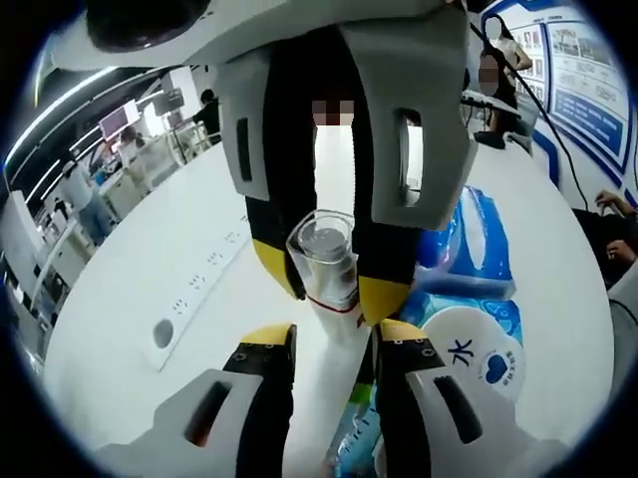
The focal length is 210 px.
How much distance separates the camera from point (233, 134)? roughly 6.9 cm
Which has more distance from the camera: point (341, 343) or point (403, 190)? point (341, 343)
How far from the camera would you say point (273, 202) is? roughly 8.0 cm
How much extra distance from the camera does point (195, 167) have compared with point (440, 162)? roughly 55.8 cm
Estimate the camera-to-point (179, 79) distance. roughly 341.7 cm
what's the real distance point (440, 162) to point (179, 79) roughly 655.0 cm
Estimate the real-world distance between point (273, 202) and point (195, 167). roughly 70.9 cm
